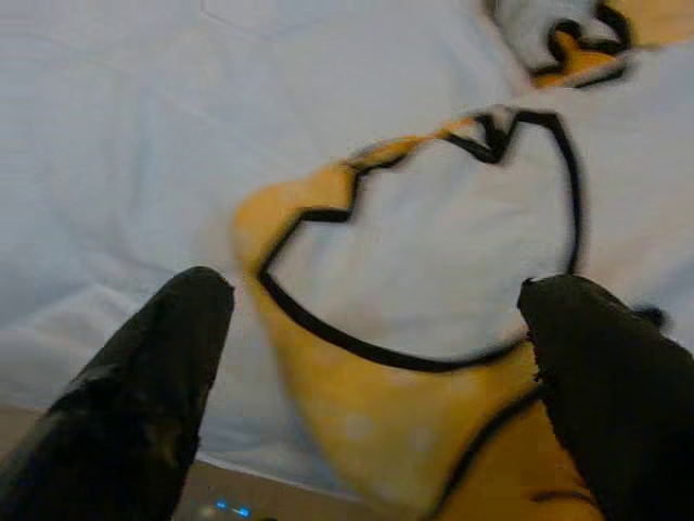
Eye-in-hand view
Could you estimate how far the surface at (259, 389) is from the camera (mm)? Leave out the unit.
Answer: 160
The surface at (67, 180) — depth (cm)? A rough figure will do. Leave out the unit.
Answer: 17
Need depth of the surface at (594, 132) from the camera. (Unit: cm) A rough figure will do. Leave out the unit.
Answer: 16
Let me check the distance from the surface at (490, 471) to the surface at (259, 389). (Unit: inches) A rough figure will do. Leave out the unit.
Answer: 3
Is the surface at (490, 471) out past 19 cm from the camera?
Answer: no
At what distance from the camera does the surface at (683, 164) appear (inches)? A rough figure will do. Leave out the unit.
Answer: 6
